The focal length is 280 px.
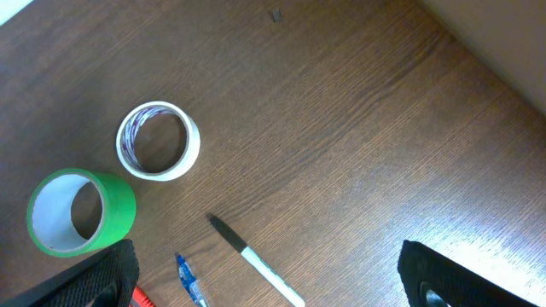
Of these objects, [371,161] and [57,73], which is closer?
[371,161]

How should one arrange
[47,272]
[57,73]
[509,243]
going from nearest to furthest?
[509,243] → [47,272] → [57,73]

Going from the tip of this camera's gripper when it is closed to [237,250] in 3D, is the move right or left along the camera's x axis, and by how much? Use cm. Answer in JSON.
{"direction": "left", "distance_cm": 3.6}

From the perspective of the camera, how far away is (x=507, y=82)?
312mm

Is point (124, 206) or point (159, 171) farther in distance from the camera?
point (159, 171)

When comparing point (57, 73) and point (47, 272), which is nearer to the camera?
point (47, 272)

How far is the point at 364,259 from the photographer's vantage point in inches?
11.61

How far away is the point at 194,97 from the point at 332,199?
0.205m

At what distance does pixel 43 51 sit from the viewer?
1.215 feet

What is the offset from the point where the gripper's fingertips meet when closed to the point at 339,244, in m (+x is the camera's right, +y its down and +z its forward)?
(0.075, 0.065, 0.205)

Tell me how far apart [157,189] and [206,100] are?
0.122 metres

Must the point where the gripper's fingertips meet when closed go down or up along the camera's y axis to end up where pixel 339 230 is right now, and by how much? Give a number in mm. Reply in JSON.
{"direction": "down", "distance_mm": 50}

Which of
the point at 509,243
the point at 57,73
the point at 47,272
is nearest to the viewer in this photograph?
the point at 509,243

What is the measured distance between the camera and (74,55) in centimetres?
36.5

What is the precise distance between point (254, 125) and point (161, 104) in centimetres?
10.9

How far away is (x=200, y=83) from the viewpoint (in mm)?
343

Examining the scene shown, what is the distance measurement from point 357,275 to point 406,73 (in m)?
0.236

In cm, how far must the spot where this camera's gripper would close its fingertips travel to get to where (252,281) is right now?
23.2

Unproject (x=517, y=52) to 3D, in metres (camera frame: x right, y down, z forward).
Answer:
(0.253, -0.103, 0.282)

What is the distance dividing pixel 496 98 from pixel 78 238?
505 millimetres

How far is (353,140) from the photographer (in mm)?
316

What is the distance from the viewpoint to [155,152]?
333 mm

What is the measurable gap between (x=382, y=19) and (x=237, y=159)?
24.6cm

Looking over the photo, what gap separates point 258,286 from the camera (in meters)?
0.299

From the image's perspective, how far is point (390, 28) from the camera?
1.096ft

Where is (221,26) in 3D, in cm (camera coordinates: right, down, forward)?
(-6.3, -16.2, 35.4)

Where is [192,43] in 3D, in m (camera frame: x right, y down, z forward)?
(-0.100, -0.140, 0.353)
